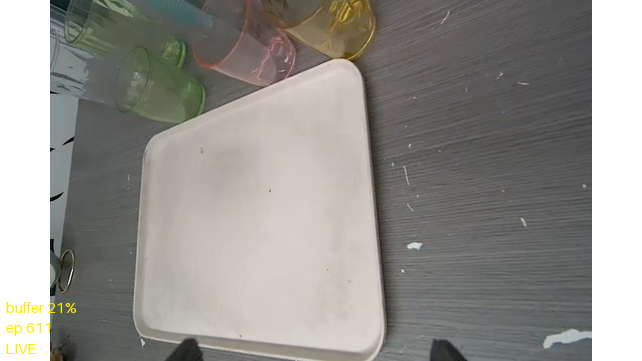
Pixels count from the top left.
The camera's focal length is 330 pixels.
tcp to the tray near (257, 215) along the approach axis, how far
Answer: roughly 0.254 metres
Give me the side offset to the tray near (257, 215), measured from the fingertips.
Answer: left: 0.078 metres
